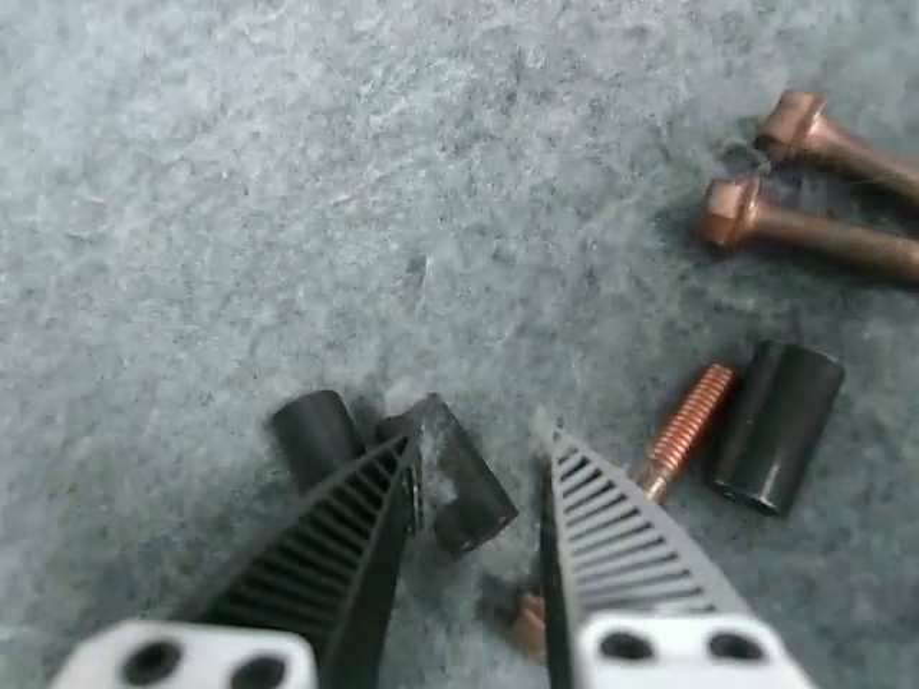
1. How far does the black sleeve lie from the point of view of this shot? Round it.
13 centimeters.
2. Along its longest axis, how long is the black sleeve? Round it.
Looks like 3 centimeters.
